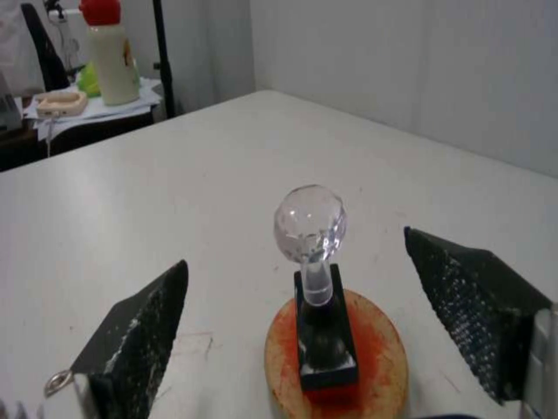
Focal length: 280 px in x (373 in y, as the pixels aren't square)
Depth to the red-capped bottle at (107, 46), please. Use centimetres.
It's about 69.2 cm away.
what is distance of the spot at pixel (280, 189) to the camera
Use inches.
About 12.0 in.
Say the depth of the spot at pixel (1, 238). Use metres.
Depth: 0.268 m.
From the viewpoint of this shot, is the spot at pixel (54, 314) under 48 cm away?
yes
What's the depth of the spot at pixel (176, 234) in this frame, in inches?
It's roughly 10.2 in from the lens.
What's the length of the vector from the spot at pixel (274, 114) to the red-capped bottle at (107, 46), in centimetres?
Straight line: 50.7 cm.
